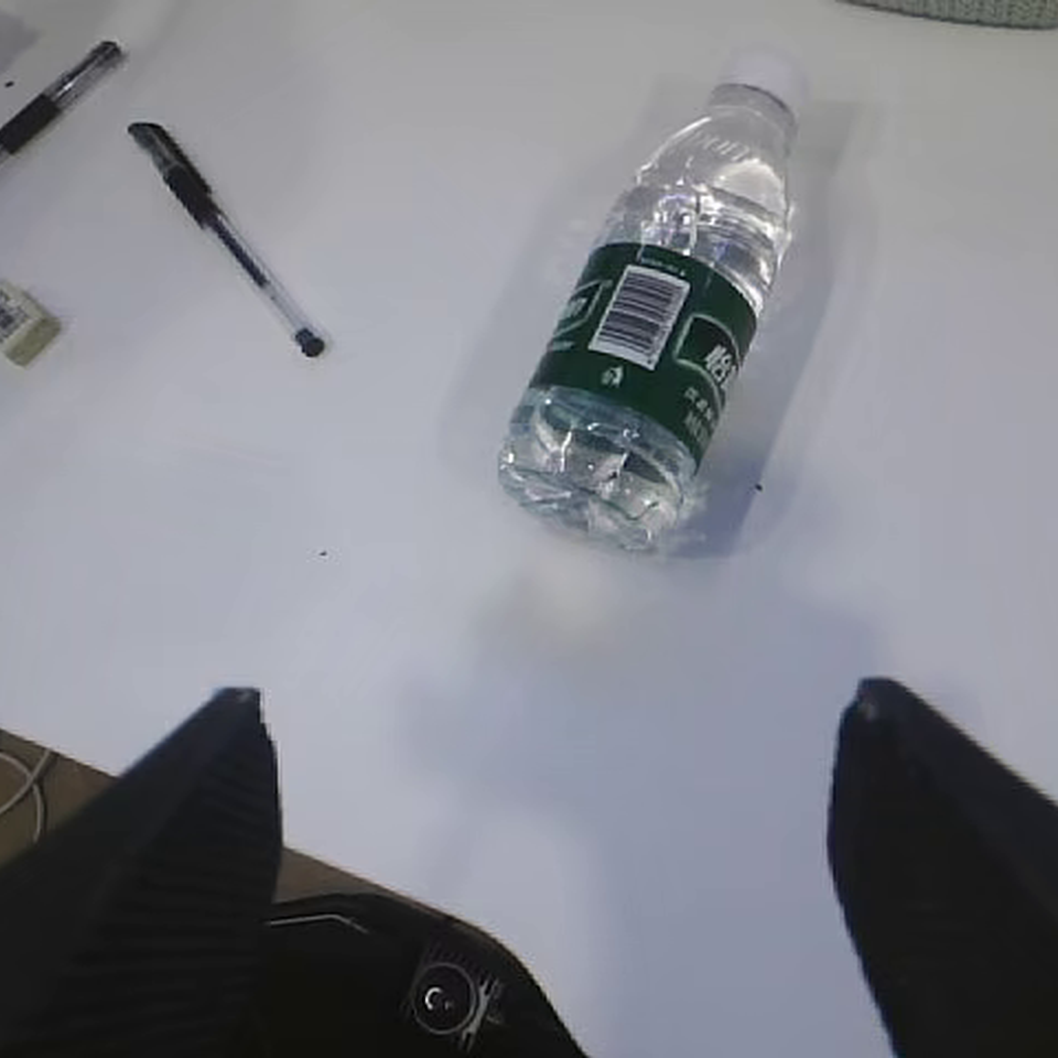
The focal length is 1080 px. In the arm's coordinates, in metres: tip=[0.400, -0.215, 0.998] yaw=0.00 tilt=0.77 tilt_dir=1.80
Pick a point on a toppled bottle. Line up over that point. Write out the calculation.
Toppled bottle: pixel (651, 309)
Going straight down, the gripper lands at: (692, 791)
Gap right in the picture ≈ -0.001 m
Gap up in the picture ≈ 0.139 m
Picture right, in the arm's axes = (cos(yaw), sin(yaw)) = (cos(0.00), sin(0.00)) = (1.000, 0.000)
Picture up, in the arm's axes = (-sin(yaw), cos(yaw)) = (0.000, 1.000)
Move = gap right × picture right + gap up × picture up = -0.001 × (1.000, 0.000) + 0.139 × (0.000, 1.000) = (-0.001, 0.139) m
Target = tip + move = (0.400, -0.215) + (-0.001, 0.139) = (0.399, -0.076) m
Distance to move = √((-0.001)² + 0.139²) = 0.139 m
Lined up before moving (within 0.02 m)? 0.139 ≥ 0.02, so no
